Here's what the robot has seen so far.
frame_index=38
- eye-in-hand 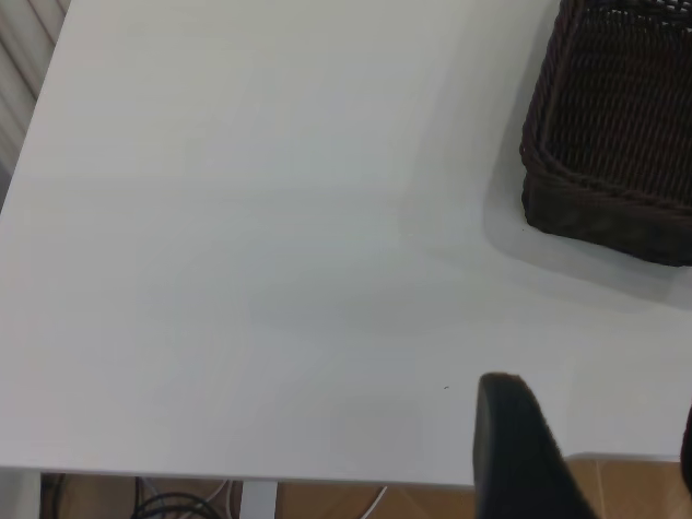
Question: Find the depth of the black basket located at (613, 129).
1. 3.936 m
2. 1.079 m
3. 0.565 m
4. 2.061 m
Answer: 3

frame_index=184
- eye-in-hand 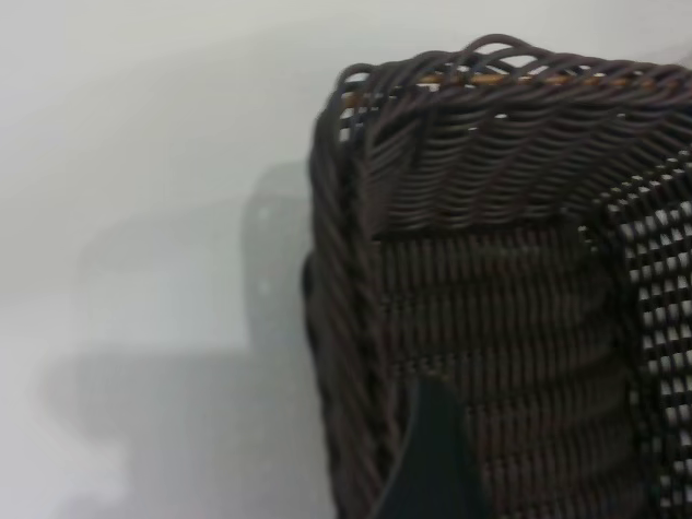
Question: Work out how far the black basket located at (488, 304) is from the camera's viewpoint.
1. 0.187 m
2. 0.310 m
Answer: 2

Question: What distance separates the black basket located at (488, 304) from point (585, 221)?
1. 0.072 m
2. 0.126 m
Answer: 1

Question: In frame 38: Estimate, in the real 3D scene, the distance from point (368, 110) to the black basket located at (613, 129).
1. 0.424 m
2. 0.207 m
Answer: 2

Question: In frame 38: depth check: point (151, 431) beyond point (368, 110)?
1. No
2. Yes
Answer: 1

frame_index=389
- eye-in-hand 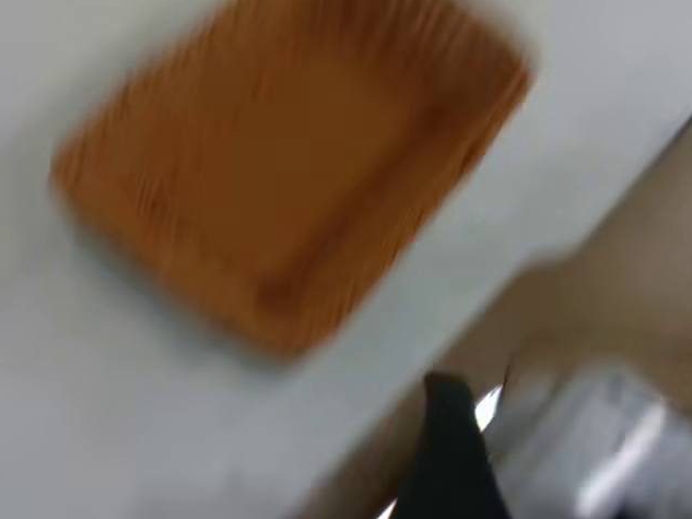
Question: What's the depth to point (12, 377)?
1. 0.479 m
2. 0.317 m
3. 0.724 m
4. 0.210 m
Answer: 1

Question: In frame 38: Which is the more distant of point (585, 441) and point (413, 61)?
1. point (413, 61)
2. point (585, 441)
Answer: 1

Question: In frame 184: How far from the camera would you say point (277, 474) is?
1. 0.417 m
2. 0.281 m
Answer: 2

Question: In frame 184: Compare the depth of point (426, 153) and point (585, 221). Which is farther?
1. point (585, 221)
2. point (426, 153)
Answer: 1

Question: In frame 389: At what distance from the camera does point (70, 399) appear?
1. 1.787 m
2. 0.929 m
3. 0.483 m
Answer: 3

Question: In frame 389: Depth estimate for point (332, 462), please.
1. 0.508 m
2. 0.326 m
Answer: 1

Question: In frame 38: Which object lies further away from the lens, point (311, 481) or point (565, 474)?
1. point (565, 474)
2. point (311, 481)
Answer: 2

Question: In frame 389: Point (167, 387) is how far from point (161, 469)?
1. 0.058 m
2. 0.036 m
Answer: 1

